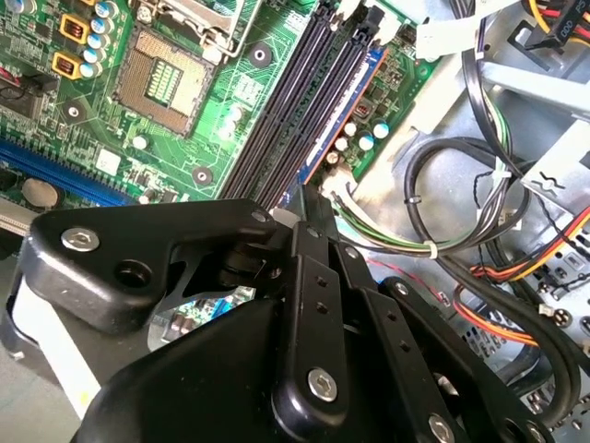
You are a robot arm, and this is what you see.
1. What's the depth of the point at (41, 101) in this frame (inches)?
7.7 inches.
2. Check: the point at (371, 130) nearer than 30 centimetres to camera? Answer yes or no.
Yes.
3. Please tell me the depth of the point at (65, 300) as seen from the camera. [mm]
65 millimetres.
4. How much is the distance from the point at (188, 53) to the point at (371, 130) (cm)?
10.3 centimetres.
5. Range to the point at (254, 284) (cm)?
11.0 centimetres.
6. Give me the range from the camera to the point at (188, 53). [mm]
181 millimetres.
